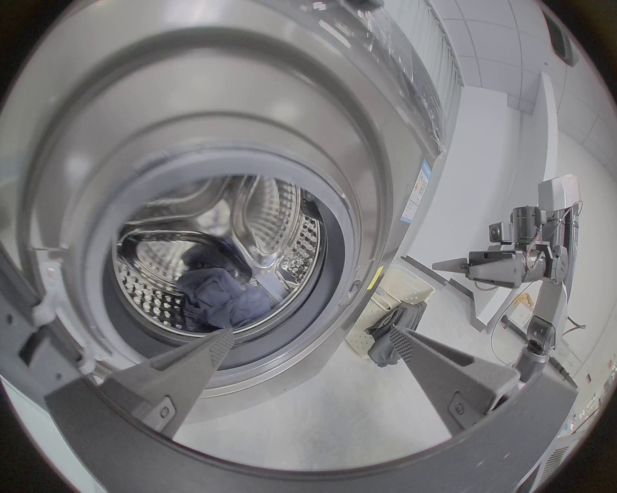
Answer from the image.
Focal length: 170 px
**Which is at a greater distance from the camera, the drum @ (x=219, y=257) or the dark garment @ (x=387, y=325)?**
The dark garment.

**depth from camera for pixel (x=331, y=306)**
274 millimeters.

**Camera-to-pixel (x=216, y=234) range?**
398 millimeters.

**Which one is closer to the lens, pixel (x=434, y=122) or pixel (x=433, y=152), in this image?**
Pixel (x=434, y=122).

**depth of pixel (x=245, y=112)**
87 millimeters.

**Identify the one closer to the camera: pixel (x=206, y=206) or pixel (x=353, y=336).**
Pixel (x=206, y=206).

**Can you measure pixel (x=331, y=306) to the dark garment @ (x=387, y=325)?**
375 millimeters.

